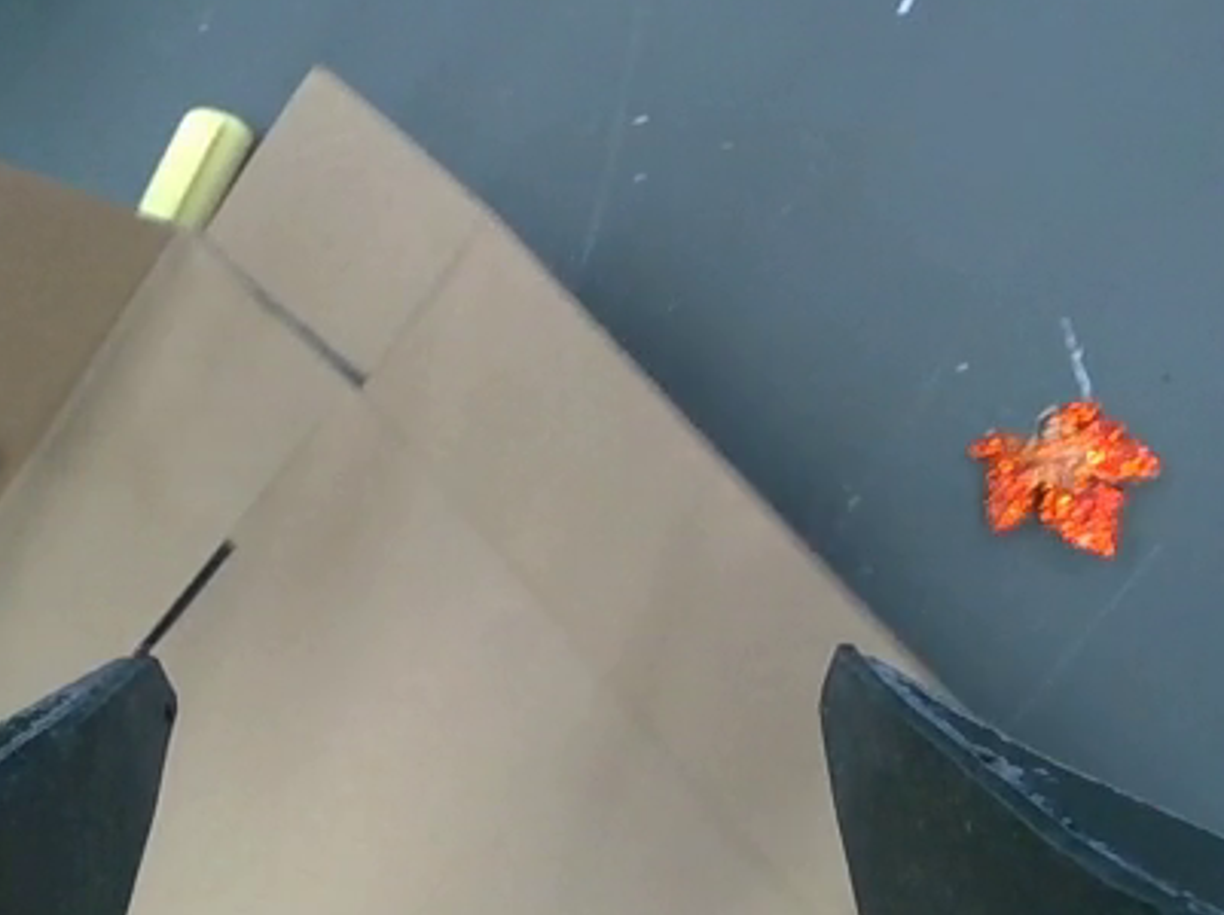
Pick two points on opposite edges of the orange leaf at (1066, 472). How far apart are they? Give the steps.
True span ≈ 4.2 cm
Endpoints: (968, 448), (1125, 487)
Apparent span = √((1125 - 968)² + (487 - 448)²) = 162 px
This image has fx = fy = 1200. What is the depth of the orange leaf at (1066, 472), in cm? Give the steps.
Depth = focal length × true span / apparent span = 1200 × 4.2 / 162 = 31.1 cm
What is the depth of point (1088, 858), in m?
0.087
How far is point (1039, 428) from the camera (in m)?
0.334
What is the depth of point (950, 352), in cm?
34.6
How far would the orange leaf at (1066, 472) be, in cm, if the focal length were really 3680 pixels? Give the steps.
Depth = focal length × true span / apparent span = 3680 × 4.2 / 162 = 95.4 cm
